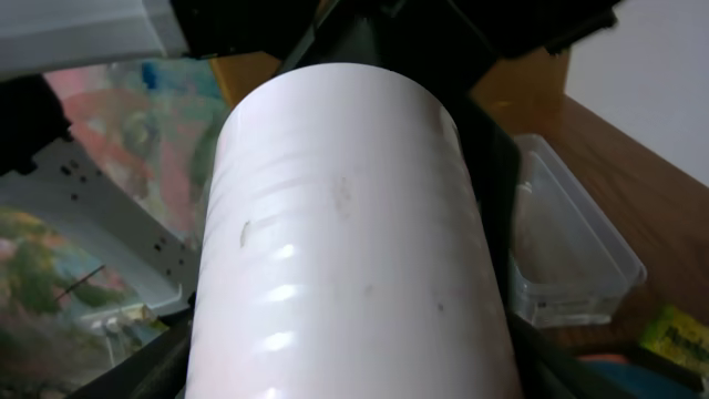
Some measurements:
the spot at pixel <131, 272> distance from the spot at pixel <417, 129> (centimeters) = 36.3
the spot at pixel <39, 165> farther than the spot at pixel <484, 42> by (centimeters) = 15.4
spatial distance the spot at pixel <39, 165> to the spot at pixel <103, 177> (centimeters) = 5.9
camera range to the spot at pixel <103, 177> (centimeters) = 34.6
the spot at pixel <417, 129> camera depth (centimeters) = 9.2
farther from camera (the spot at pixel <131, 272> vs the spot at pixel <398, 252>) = spot at pixel <131, 272>
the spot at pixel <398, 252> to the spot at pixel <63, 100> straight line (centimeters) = 102.3
